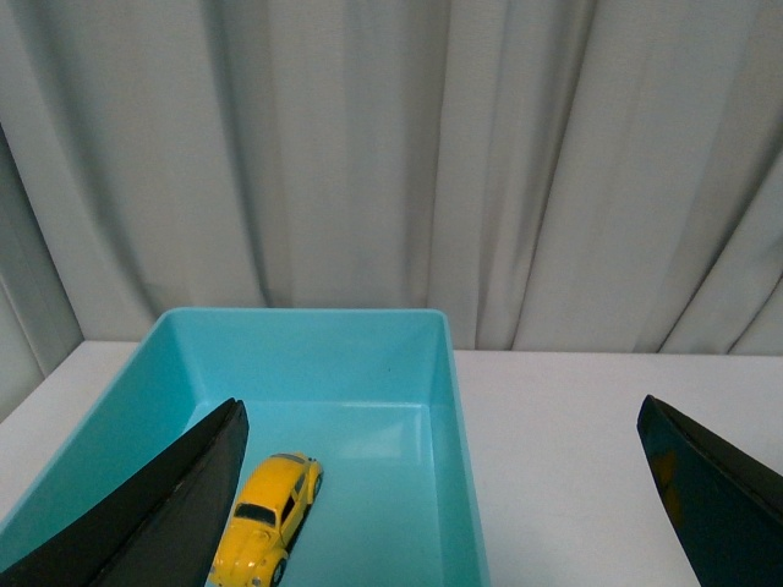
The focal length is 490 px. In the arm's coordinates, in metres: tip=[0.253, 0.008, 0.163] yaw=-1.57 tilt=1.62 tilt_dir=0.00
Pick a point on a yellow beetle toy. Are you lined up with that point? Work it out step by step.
Yellow beetle toy: pixel (267, 517)
Going straight down, the gripper lands: below the picture
Offset right in the picture ≈ -0.083 m
Offset up in the picture ≈ 0.133 m
Picture right, in the arm's axes = (cos(yaw), sin(yaw)) = (cos(-1.57), sin(-1.57)) = (0.001, -1.000)
Picture up, in the arm's axes = (-sin(yaw), cos(yaw)) = (1.000, 0.001)
Move = offset right × picture right + offset up × picture up = -0.083 × (0.001, -1.000) + 0.133 × (1.000, 0.001) = (0.133, 0.083) m
Goal = tip + move = (0.253, 0.008) + (0.133, 0.083) = (0.386, 0.091) m
Distance to move = √(0.133² + 0.083²) = 0.157 m
Lined up (within 0.02 m)? 0.157 ≥ 0.02, so no
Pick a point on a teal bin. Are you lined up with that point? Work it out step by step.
Teal bin: pixel (416, 321)
Going straight down, the gripper lands: below the picture
Offset right in the picture ≈ 0.018 m
Offset up in the picture ≈ 0.284 m
Picture right, in the arm's axes = (cos(yaw), sin(yaw)) = (cos(-1.57), sin(-1.57)) = (0.001, -1.000)
Picture up, in the arm's axes = (-sin(yaw), cos(yaw)) = (1.000, 0.001)
Move = offset right × picture right + offset up × picture up = 0.018 × (0.001, -1.000) + 0.284 × (1.000, 0.001) = (0.284, -0.018) m
Goal = tip + move = (0.253, 0.008) + (0.284, -0.018) = (0.537, -0.010) m
Distance to move = √(0.284² + (-0.018)²) = 0.285 m
Lined up (within 0.02 m)? 0.285 ≥ 0.02, so no
